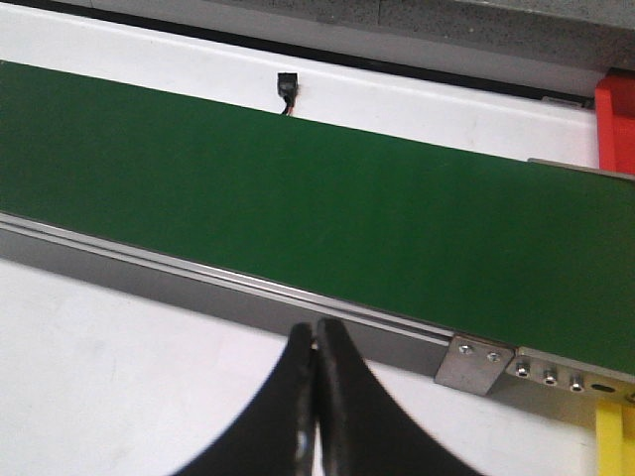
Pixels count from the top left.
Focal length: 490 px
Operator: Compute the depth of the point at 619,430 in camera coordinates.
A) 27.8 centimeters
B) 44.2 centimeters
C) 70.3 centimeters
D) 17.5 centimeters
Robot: A)
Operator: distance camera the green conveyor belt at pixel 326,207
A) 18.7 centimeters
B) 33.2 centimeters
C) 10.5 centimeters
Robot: B)
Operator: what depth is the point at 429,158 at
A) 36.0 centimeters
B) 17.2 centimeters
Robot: A)
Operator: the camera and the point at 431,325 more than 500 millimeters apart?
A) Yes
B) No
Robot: B)
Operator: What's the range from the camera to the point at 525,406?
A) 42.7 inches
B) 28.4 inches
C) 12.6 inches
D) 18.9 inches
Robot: C)
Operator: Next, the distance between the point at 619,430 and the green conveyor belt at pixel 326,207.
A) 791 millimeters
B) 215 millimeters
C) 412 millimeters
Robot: B)
